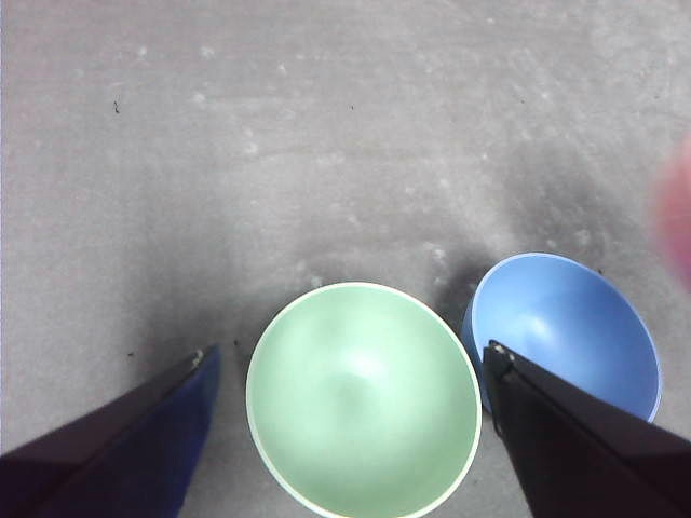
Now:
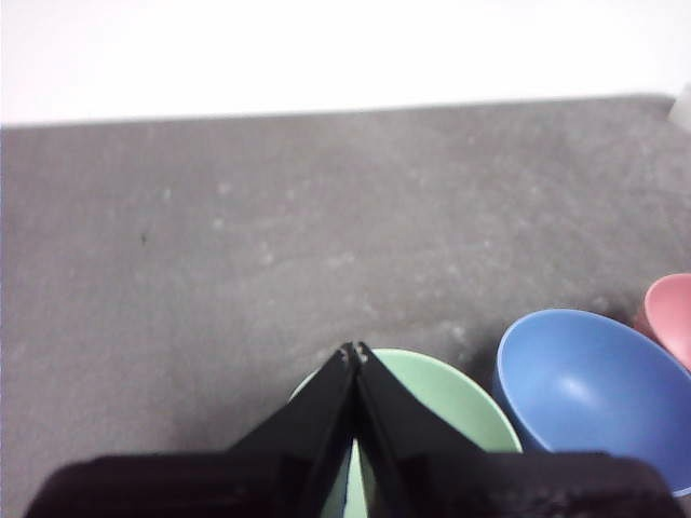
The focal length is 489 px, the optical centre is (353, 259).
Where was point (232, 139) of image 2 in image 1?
out of view
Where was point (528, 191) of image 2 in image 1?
[539, 96]
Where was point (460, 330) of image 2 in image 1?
[441, 252]
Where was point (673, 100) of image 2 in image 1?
out of view
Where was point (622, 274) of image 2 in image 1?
[611, 206]
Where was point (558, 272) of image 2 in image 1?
[549, 197]
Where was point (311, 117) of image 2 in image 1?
out of view
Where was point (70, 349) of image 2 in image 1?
[41, 234]
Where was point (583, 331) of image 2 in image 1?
[560, 277]
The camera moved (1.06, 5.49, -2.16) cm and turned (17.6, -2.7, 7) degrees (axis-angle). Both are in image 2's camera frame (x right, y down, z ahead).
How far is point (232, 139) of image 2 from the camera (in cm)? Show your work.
Same point in image 1: out of view, so can't triangulate
Estimated depth ≈ 70.0 cm
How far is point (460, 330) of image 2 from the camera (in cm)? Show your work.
Same point in image 1: (441, 252)
Lens distortion: small
Corrected for the turn = (441, 252) rotated by (-17.6, 2.7, -7) degrees = (477, 394)
Disparity in y = 394 - 330 = 64 px
Pixels from centre = 394 - 259 = 135 px
Depth = (focal length · move down - pixels from centre · move ahead) / disparity = (489 · 5.49 - 135 · (-2.16)) / 64 = (2684.61 - (-291.6)) / 64 = 2976.21 / 64 = 46.5 cm
